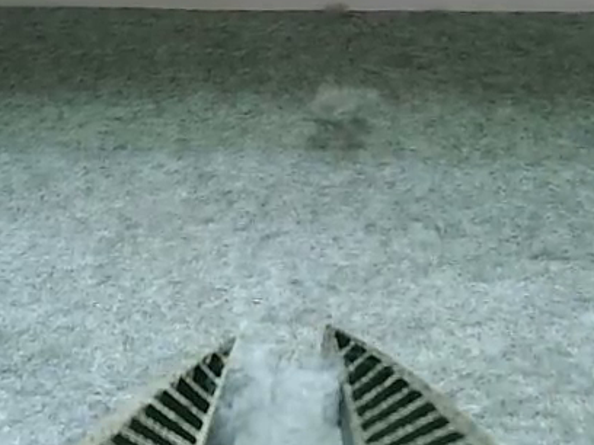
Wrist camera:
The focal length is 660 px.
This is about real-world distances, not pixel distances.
(1) How far is it from pixel (x=433, y=61) over to pixel (x=251, y=311)?
Solution: 8.2 in
(2) Pixel (x=22, y=135): less than 20 in from camera? (Y/N)
Solution: Y
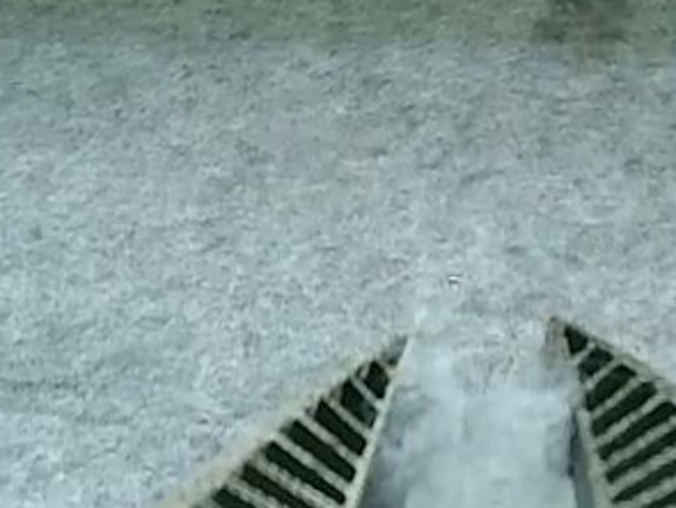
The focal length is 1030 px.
(3) How far is it from pixel (x=562, y=275) over to pixel (x=12, y=472)?
Solution: 5.2 in
(4) Pixel (x=12, y=472): less than 4 in from camera? (Y/N)
Solution: N
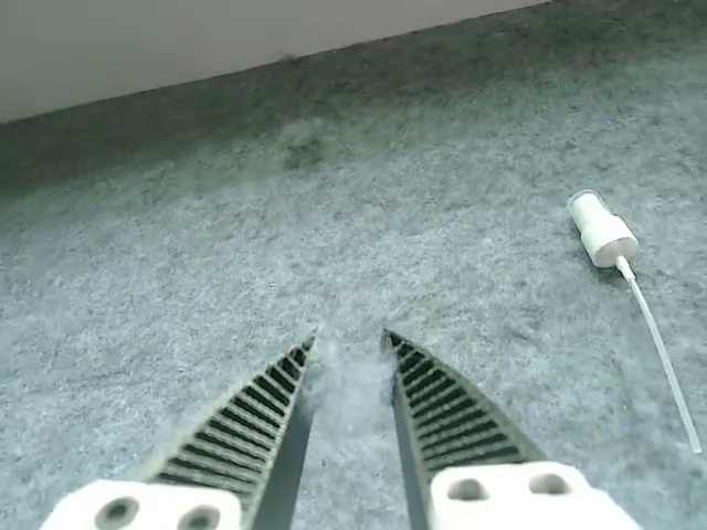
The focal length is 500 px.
(5) How far is it from pixel (x=93, y=22) over to pixel (x=488, y=60)?
Solution: 12.8 in
(6) Pixel (x=299, y=62): less than 9 in from camera? (Y/N)
Solution: N
